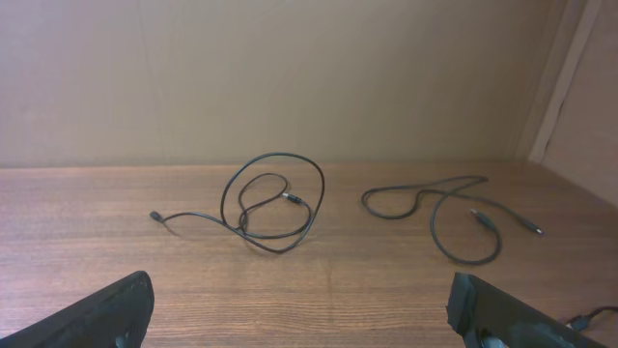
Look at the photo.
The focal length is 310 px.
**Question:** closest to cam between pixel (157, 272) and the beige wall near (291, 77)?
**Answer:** Pixel (157, 272)

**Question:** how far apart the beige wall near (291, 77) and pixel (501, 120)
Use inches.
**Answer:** About 17 inches

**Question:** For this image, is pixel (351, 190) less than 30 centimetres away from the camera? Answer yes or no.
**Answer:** No

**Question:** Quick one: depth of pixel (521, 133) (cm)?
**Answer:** About 65 centimetres

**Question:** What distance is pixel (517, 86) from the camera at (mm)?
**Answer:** About 602 millimetres

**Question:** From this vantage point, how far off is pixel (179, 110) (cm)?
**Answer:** About 59 centimetres

